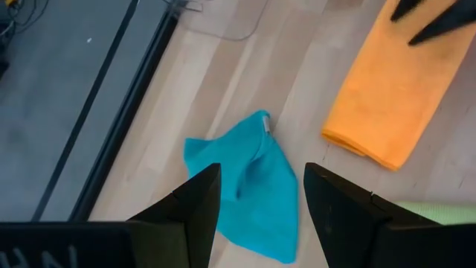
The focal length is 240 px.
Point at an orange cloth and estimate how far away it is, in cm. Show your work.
Pixel: (396, 85)
Edge pixels: (359, 53), (442, 96)
Size in the image = sqrt((442 - 359)^2 + (96 - 53)^2) = 93 px
Real size ≈ 10.4 cm
Distance from the camera = focal length * real size / size in the image = 240 * 10.4 / 93 = 26.8 cm
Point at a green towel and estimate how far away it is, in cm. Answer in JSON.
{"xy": [447, 214], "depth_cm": 24.5}
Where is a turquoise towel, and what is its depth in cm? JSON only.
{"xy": [258, 219], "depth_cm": 28.9}
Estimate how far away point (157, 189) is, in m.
0.369
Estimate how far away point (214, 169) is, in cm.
9.9
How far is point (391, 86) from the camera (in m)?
0.286
